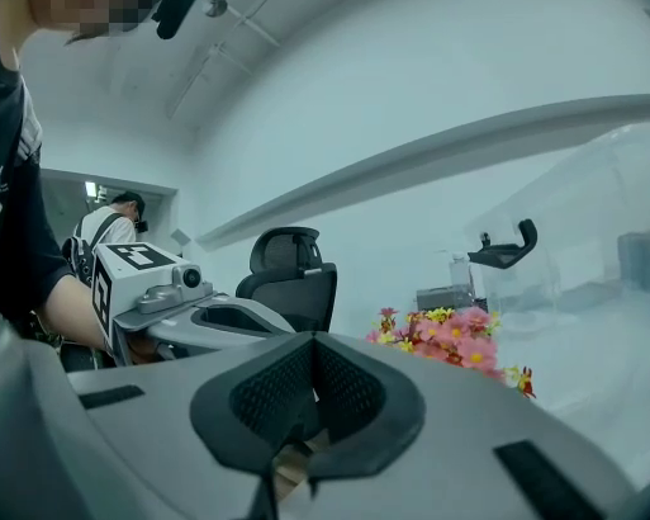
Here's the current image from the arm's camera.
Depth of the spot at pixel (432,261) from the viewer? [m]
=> Roughly 0.870 meters
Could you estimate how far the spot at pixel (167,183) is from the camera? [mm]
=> Roughly 1823 millimeters
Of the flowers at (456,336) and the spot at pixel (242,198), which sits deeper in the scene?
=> The spot at pixel (242,198)
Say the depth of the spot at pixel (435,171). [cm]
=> Roughly 82.9 centimeters
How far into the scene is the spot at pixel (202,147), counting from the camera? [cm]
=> Roughly 192.8 centimeters
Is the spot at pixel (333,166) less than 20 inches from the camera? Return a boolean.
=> False
